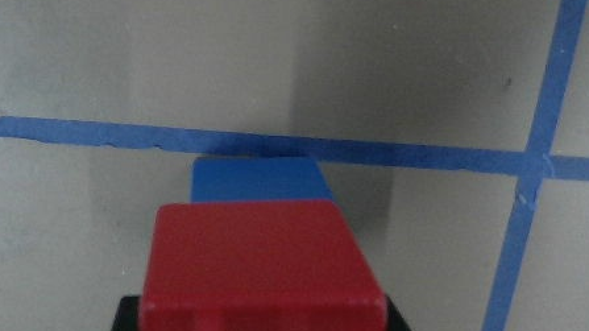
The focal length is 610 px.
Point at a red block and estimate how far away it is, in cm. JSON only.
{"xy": [262, 321], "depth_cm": 12.2}
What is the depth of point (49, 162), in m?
0.241
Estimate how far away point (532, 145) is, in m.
0.241
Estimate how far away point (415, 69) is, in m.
0.232
